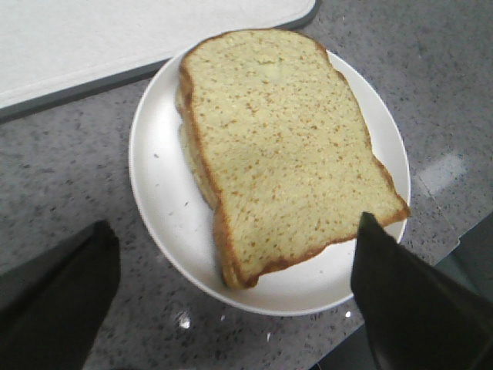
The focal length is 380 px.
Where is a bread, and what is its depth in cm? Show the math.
Pixel: (288, 173)
Edges: (222, 35), (320, 252)
Size in the image = √((320 − 222)² + (252 − 35)²) = 238 px
Real size ≈ 13.5 cm
Depth = focal length × real size ÷ size in the image = 380 × 13.5 ÷ 238 = 21.6 cm
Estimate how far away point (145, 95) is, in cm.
21.4
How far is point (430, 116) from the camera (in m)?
0.30
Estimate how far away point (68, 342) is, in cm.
8.0
